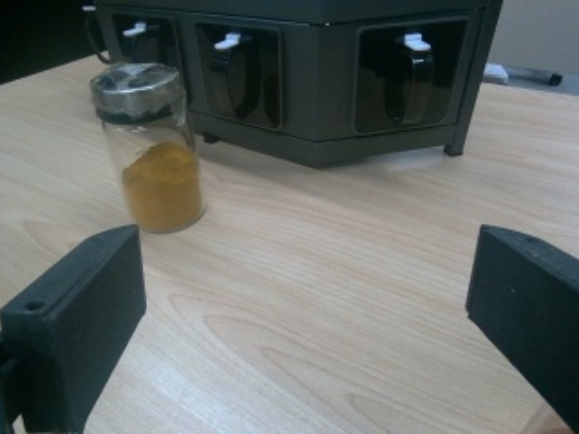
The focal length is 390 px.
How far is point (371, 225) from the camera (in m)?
0.289
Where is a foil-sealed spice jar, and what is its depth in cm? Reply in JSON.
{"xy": [140, 94], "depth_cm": 23.0}
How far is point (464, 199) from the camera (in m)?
0.308
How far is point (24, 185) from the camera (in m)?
0.353
